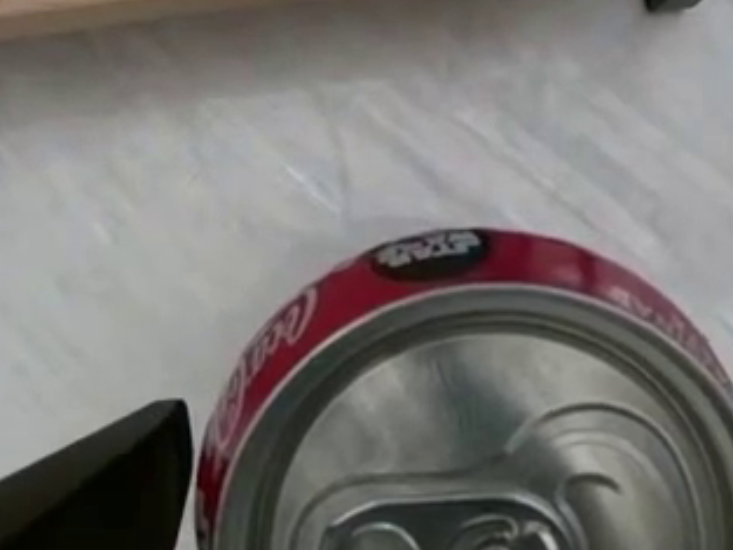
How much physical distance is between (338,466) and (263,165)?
0.394 feet

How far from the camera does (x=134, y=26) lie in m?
0.196

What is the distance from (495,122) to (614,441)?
0.121 m

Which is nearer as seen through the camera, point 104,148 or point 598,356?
point 598,356

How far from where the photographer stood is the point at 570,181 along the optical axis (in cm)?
19.2

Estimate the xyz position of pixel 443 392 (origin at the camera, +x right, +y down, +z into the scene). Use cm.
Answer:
(0.9, 1.4, 8.8)

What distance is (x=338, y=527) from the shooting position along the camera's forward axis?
8.7cm

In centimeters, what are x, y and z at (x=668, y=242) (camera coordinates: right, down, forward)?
(7.7, -0.8, 19.2)

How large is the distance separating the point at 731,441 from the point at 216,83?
0.498 feet

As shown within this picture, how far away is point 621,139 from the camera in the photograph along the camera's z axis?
192mm

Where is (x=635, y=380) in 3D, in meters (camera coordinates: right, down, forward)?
(0.031, 0.012, 0.086)

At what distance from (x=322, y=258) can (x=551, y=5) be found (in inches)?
3.37

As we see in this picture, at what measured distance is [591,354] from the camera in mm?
87

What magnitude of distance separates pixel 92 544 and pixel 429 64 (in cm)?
14.7

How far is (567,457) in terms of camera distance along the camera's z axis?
0.086 metres

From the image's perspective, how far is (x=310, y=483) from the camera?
8.9cm

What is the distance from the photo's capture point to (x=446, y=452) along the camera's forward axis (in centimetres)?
8.8

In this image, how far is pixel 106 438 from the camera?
9.1 centimetres

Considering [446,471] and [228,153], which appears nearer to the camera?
[446,471]

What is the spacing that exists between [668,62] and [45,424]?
0.184 meters

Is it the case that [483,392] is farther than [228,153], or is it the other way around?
[228,153]
